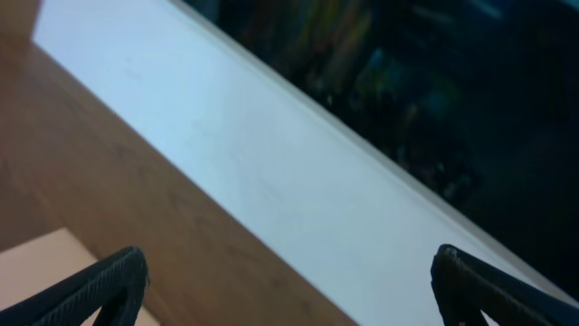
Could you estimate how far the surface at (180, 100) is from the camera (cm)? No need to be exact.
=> 79 centimetres.
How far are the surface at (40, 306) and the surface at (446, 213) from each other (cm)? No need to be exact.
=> 72 centimetres.
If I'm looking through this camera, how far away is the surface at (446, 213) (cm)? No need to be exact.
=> 65 centimetres.
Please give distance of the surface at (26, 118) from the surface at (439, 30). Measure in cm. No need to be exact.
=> 93 centimetres.
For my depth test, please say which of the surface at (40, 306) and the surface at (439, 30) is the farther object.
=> The surface at (439, 30).
